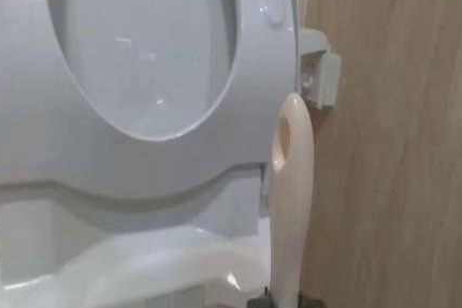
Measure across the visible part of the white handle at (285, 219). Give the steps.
True size ≈ 2.1 cm
Edge pixels: (271, 218), (309, 221)
Apparent size = √((309 - 271)² + (221 - 218)²) = 38 px
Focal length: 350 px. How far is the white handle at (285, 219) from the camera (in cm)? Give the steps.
Distance = focal length · true size / apparent size = 350 · 2.1 / 38 = 19.3 cm
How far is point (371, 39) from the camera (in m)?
0.76
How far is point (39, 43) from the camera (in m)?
0.33
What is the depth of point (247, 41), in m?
0.44
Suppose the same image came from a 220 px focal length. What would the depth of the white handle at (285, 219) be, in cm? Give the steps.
Distance = focal length · true size / apparent size = 220 · 2.1 / 38 = 12.2 cm
